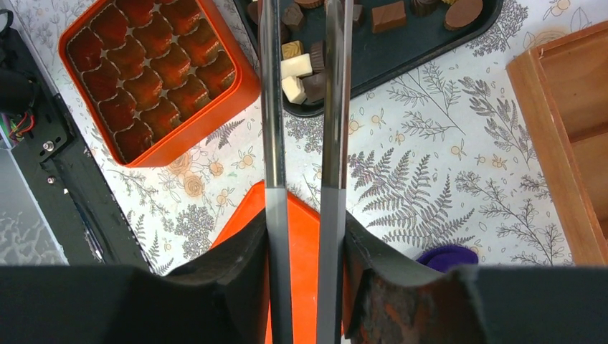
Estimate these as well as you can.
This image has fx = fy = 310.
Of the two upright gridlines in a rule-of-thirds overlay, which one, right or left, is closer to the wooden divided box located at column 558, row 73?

right

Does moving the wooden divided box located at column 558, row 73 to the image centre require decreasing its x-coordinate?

yes

